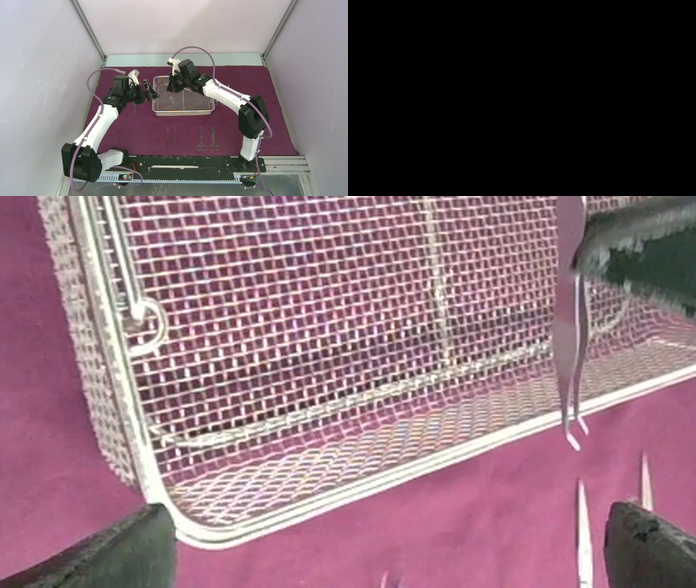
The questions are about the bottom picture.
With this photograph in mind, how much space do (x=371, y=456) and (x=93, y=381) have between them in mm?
109

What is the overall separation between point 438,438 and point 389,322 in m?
0.067

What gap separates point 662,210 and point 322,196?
184 mm

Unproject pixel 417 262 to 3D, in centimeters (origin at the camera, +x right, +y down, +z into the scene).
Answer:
(3.4, -6.1, 35.1)

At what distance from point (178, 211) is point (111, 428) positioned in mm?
93

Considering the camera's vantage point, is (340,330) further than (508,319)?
No

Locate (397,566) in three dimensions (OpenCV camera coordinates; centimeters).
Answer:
(2.5, 8.6, 35.8)

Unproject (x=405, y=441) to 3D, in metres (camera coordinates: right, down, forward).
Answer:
(0.025, 0.021, 0.310)

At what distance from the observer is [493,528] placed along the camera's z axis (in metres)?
0.392

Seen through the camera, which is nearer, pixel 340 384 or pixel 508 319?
pixel 340 384

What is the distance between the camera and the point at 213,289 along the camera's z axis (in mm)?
297

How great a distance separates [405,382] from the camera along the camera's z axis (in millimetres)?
352

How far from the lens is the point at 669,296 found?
6.82 inches

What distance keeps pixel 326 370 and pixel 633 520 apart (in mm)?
211

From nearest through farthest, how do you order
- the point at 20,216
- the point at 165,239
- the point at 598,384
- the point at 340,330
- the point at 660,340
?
the point at 20,216 → the point at 165,239 → the point at 340,330 → the point at 598,384 → the point at 660,340

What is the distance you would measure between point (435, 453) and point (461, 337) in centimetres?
10.3

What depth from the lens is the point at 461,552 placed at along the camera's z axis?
381 millimetres

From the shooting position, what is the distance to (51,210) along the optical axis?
243 mm

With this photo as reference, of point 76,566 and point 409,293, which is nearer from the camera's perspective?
point 76,566

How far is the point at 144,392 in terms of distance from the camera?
285 millimetres

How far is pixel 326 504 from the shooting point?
0.833 feet

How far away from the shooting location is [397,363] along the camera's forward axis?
34.9cm

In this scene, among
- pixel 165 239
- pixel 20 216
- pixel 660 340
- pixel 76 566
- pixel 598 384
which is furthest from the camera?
pixel 660 340
